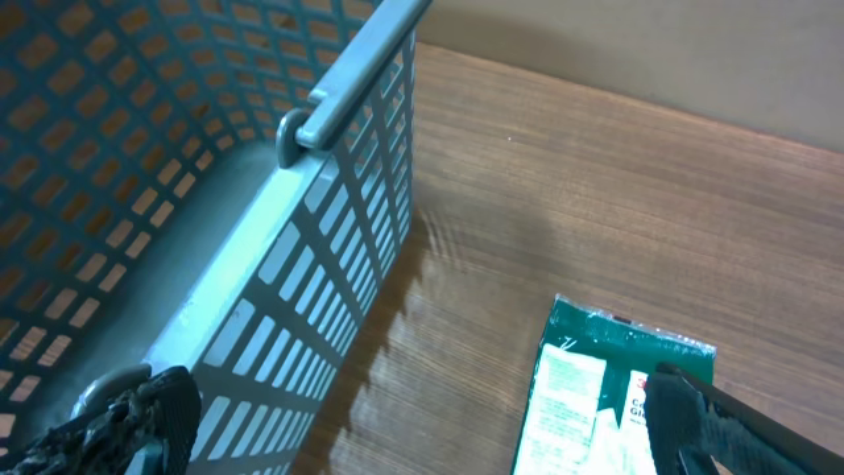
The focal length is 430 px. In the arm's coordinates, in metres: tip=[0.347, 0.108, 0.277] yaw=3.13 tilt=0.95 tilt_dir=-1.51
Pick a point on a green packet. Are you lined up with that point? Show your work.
Green packet: at (602, 351)
Going straight down, the gripper lands at: (455, 447)
Gap right in the picture ≈ 0.124 m
Gap up in the picture ≈ 0.073 m
Picture right, in the arm's axes = (cos(yaw), sin(yaw)) = (cos(3.13), sin(3.13)) = (-1.000, 0.012)
Picture up, in the arm's axes = (-sin(yaw), cos(yaw)) = (-0.012, -1.000)
Move = gap right × picture right + gap up × picture up = 0.124 × (-1.000, 0.012) + 0.073 × (-0.012, -1.000) = (-0.125, -0.072) m
Goal = tip + move = (0.347, 0.108) + (-0.125, -0.072) = (0.222, 0.036) m
Distance to move = √((-0.125)² + (-0.072)²) = 0.144 m
Lined up (within 0.02 m)? 0.144 ≥ 0.02, so no
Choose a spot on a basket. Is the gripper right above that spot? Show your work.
Basket: at (206, 131)
Going straight down, the gripper lands at: (455, 447)
Gap right in the picture ≈ -0.250 m
Gap up in the picture ≈ 0.290 m
Picture right, in the arm's axes = (cos(yaw), sin(yaw)) = (cos(3.13), sin(3.13)) = (-1.000, 0.012)
Picture up, in the arm's axes = (-sin(yaw), cos(yaw)) = (-0.012, -1.000)
Move = gap right × picture right + gap up × picture up = -0.250 × (-1.000, 0.012) + 0.290 × (-0.012, -1.000) = (0.247, -0.293) m
Goal = tip + move = (0.347, 0.108) + (0.247, -0.293) = (0.594, -0.185) m
Distance to move = √(0.247² + (-0.293)²) = 0.383 m
Lined up (within 0.02 m)? 0.383 ≥ 0.02, so no
